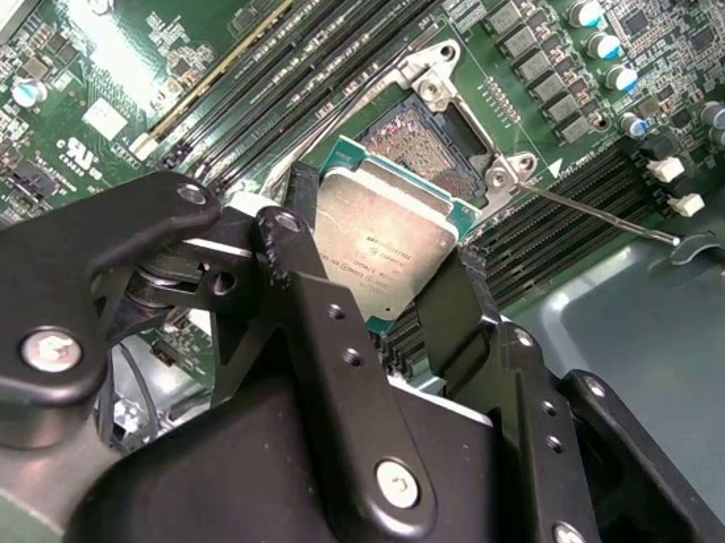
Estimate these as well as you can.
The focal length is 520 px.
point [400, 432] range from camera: 7 cm
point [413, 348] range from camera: 26 cm
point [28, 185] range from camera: 21 cm
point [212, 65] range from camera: 19 cm
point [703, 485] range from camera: 16 cm
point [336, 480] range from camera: 6 cm
